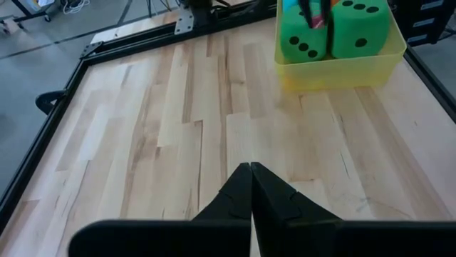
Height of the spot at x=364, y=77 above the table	2.2cm
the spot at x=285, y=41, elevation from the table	5.4cm
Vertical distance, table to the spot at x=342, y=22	7.5cm
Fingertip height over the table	21.4cm
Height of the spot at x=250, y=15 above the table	1.5cm
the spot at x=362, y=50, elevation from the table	2.8cm
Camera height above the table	31.3cm
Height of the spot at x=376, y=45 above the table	3.5cm
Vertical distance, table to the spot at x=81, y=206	0.0cm
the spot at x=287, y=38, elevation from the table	6.0cm
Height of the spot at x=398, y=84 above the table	0.0cm
